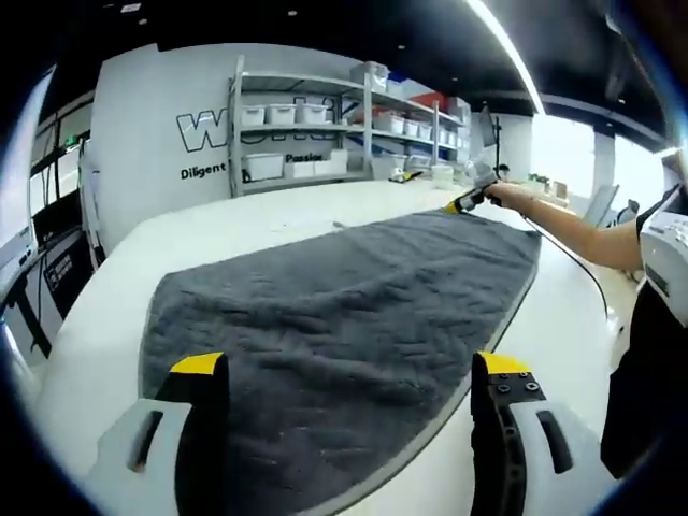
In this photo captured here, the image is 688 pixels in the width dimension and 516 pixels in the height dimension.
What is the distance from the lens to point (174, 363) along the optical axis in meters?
0.133

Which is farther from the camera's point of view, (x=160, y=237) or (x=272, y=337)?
(x=160, y=237)

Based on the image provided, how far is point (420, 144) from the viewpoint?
3.829m

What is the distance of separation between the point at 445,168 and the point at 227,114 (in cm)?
236.5

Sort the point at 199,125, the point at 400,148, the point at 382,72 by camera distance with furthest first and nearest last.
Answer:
the point at 400,148 → the point at 382,72 → the point at 199,125

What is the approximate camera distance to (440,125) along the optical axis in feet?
12.879

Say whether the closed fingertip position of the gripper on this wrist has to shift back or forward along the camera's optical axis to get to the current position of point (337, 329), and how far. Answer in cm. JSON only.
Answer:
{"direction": "forward", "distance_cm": 6.6}

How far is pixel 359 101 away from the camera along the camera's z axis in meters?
2.873

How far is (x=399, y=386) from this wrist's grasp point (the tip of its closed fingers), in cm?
5.5

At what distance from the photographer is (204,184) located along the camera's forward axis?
2.085 meters

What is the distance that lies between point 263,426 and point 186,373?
0.063 meters

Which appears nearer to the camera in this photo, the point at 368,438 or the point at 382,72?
the point at 368,438

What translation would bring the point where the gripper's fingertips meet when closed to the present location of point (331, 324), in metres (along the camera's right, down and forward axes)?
(-0.012, 0.009, 0.072)

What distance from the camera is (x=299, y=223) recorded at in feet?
1.632

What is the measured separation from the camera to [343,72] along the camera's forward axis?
8.365ft

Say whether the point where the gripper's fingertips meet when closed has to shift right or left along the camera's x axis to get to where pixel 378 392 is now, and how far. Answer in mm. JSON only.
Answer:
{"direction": "right", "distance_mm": 23}

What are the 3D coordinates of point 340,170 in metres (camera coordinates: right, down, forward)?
(-0.101, -1.061, 2.638)

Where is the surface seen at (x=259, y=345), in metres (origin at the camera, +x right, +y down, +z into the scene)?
(-0.073, 0.072, 0.167)

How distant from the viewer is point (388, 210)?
2.011ft

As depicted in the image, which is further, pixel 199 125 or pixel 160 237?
pixel 199 125

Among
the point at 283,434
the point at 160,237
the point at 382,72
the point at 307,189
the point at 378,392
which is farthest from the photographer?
the point at 382,72

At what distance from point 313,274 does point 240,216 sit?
0.424m

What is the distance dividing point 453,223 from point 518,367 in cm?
46.9

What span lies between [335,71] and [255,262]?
345.4cm

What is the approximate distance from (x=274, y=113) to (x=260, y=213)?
1.909 meters

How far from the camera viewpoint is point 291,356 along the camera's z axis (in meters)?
0.160

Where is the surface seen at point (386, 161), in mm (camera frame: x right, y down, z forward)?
(464, -1172, 2595)
